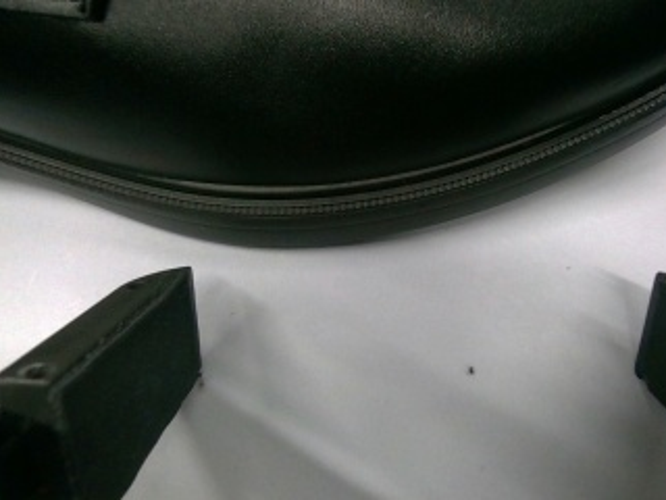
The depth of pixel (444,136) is 107 mm.
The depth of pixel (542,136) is 107 mm.
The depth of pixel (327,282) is 125 mm.
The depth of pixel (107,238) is 139 mm.
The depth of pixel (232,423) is 114 mm.
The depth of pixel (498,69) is 100 mm.
